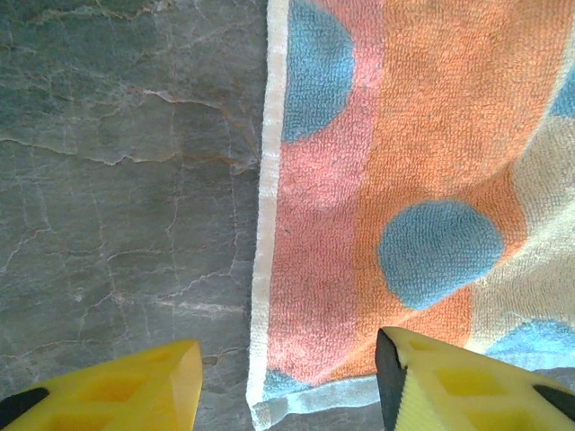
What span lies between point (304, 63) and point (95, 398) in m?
0.106

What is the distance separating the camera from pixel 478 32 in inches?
4.78

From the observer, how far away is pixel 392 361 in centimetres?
7.9

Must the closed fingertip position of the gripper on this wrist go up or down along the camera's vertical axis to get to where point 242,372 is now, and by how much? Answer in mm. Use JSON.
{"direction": "down", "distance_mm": 29}

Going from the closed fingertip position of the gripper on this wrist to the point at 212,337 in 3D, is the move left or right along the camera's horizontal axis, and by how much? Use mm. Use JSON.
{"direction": "left", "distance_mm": 29}

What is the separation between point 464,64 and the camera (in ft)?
0.405

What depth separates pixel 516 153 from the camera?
135mm

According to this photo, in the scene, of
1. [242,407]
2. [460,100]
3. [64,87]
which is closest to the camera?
[64,87]

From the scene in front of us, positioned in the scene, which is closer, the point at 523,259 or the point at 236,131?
the point at 236,131

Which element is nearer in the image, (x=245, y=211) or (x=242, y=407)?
(x=245, y=211)

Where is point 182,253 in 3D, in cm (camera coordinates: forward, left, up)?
(12.6, 3.6, -1.3)

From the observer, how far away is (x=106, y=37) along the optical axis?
104mm

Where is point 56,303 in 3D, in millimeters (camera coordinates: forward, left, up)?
(123, 80, -31)

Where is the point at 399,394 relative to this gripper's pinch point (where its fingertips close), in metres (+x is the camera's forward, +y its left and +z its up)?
(-0.018, -0.024, -0.004)

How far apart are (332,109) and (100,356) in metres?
0.124

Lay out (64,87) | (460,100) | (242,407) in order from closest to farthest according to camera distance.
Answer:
(64,87) < (460,100) < (242,407)

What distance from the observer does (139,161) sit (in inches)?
4.52

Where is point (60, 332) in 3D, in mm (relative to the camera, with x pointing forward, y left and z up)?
(126, 80, -42)

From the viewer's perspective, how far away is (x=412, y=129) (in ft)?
0.417

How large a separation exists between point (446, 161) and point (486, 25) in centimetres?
4.8

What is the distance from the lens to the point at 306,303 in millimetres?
136

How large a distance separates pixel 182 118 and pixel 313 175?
0.156 ft

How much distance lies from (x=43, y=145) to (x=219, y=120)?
2.15 inches

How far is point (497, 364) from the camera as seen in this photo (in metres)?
0.070

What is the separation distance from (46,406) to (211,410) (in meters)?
0.098

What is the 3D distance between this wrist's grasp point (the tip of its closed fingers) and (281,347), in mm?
47
